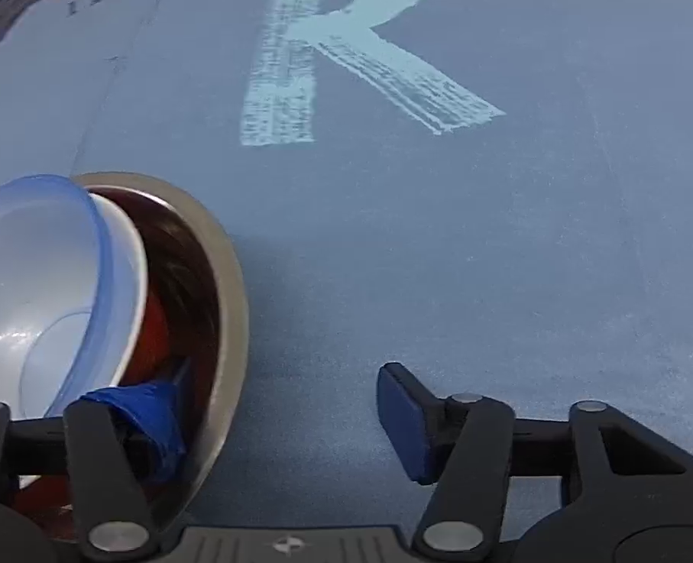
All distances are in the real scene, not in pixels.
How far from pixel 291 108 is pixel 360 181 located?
2.34 inches

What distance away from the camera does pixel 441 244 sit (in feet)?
0.635

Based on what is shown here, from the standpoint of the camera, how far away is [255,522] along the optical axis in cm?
15.1

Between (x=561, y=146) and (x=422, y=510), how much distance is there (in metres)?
0.143

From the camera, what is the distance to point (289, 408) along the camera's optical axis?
17.0 centimetres

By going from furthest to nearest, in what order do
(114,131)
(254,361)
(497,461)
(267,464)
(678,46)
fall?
(114,131), (678,46), (254,361), (267,464), (497,461)

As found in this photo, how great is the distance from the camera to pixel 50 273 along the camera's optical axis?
0.157m

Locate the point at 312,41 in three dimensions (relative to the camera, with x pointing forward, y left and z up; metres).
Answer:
(0.279, 0.016, 0.125)

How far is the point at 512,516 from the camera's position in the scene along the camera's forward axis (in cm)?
13.2

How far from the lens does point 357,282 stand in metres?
0.191

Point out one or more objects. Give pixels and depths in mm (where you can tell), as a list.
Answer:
- blue printed cloth (522,208): 195 mm
- steel bowl (225,315)

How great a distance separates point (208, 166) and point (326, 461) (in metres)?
0.139

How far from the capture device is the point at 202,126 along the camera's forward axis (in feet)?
0.837

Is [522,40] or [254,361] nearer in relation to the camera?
[254,361]

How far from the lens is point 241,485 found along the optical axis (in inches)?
6.24

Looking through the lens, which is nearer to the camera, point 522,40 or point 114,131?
point 522,40

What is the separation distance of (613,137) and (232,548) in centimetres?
20.8

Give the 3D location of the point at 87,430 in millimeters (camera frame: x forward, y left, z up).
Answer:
(75, 37, -22)
